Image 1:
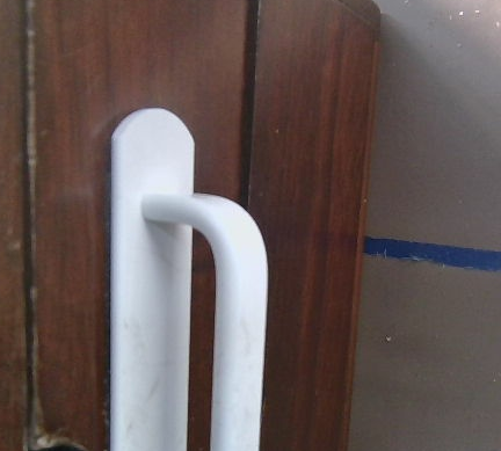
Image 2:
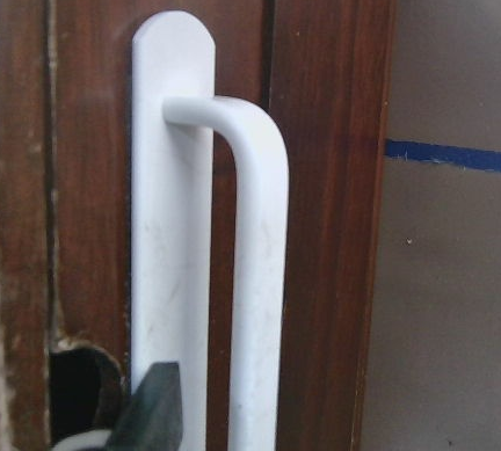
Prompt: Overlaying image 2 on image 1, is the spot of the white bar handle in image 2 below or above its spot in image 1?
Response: above

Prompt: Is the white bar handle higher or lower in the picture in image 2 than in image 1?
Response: higher

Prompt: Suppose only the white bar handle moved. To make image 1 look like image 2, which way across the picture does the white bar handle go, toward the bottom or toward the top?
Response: toward the top

